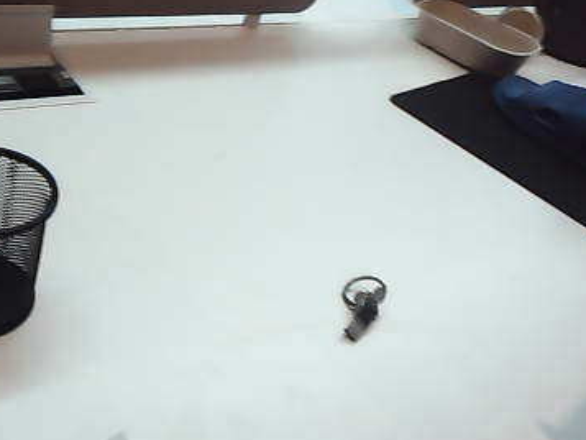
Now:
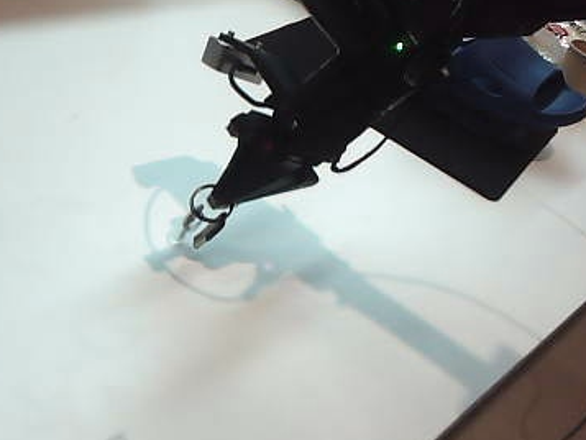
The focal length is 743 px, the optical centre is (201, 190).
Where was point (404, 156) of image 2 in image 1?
[557, 218]
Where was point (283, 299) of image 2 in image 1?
[420, 353]
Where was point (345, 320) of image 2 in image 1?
[488, 383]
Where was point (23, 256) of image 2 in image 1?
[163, 283]
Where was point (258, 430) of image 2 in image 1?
out of view
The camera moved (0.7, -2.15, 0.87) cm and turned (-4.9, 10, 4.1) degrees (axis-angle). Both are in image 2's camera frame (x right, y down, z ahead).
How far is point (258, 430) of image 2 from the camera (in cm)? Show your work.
In image 1: out of view, so can't triangulate
Depth ≈ 49.7 cm
